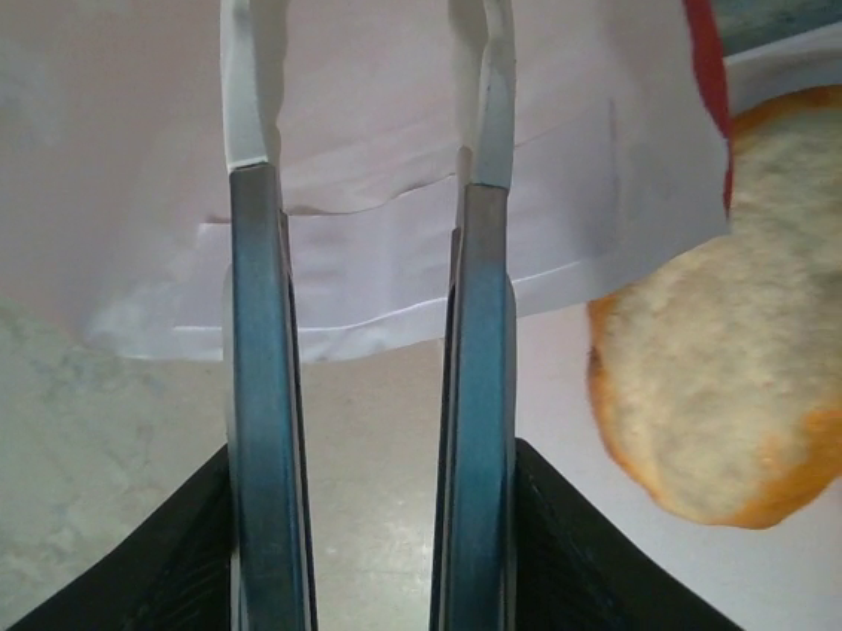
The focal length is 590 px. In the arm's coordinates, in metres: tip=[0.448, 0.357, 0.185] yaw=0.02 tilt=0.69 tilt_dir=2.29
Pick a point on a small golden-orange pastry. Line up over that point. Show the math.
Small golden-orange pastry: pixel (714, 377)
Where the gripper would land: (375, 469)
Error right in the image ≈ 0.052 m
Error up in the image ≈ 0.003 m
Image right, in the arm's axes = (cos(yaw), sin(yaw)) = (cos(0.02), sin(0.02)) = (1.000, 0.020)
Image up, in the arm's axes = (-sin(yaw), cos(yaw)) = (-0.020, 1.000)
Move = error right × image right + error up × image up = 0.052 × (1.000, 0.020) + 0.003 × (-0.020, 1.000) = (0.052, 0.004) m
New position = tip + move = (0.448, 0.357) + (0.052, 0.004) = (0.500, 0.361) m
Length of the move = √(0.052² + 0.004²) = 0.052 m
Lined up before moving (within 0.02 m)? 0.052 ≥ 0.02, so no
